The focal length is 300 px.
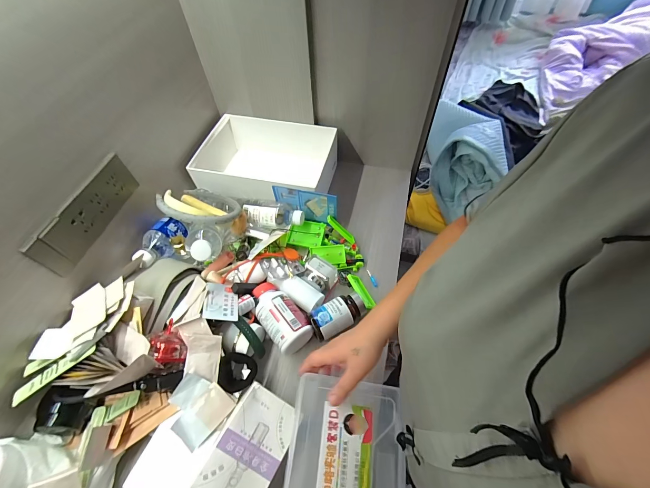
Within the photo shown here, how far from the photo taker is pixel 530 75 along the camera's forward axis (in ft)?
4.83

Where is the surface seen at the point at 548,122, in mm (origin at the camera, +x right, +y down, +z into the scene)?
(903, -492, 1207)

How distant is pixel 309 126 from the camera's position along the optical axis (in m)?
0.73

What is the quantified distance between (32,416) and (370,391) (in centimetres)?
50.2

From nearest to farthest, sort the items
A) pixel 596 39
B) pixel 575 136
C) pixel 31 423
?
pixel 575 136 → pixel 31 423 → pixel 596 39

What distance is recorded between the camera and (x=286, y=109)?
30.75 inches

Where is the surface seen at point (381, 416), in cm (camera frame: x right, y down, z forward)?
(8.0, 24.3, 42.3)

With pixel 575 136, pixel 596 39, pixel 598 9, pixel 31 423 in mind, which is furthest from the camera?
pixel 598 9

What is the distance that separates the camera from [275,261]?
0.59 meters

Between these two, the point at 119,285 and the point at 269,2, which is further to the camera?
the point at 269,2

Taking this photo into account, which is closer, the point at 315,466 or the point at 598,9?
the point at 315,466

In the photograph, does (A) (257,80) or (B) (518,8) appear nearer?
(A) (257,80)

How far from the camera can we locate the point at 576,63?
140.4 cm

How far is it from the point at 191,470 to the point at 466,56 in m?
1.92

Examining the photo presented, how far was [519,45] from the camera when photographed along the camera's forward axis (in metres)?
1.64

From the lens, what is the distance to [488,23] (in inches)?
64.64

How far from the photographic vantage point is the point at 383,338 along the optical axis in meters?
0.41

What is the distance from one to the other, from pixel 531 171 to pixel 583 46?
1836 millimetres

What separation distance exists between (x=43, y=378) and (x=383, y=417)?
46.9cm

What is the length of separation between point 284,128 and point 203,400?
2.062ft

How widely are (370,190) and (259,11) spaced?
446 millimetres

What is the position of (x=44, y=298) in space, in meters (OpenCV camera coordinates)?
(-0.430, 0.083, 0.458)

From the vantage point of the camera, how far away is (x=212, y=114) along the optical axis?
732 millimetres
